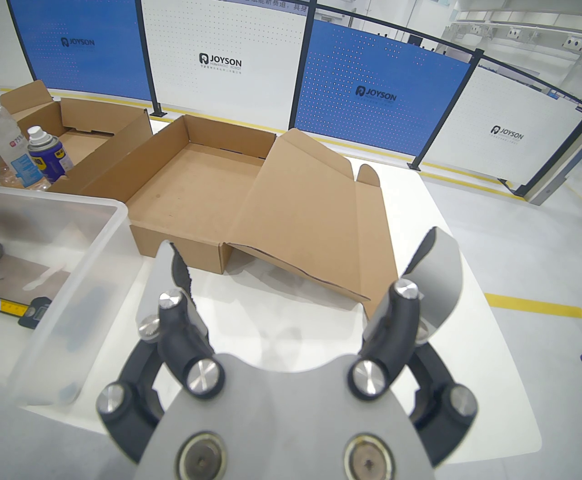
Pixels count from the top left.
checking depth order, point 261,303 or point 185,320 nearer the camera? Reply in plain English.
In the comparison between point 261,303 and point 185,320, the closer to the camera is point 185,320.
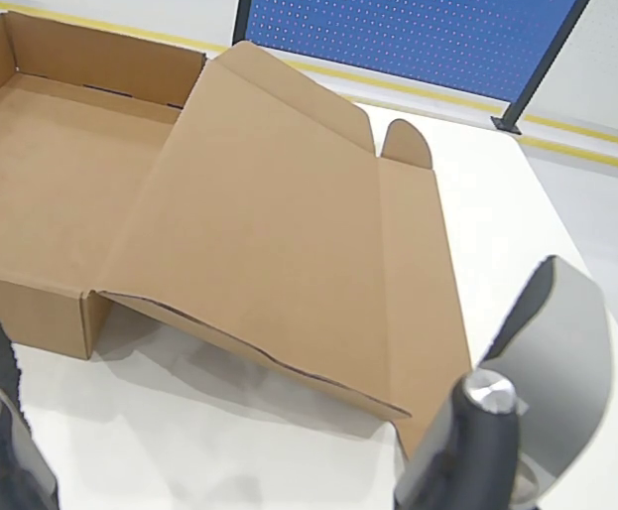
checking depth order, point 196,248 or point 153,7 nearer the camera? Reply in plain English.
In the comparison between point 196,248 and point 153,7, the closer to the camera is point 196,248.
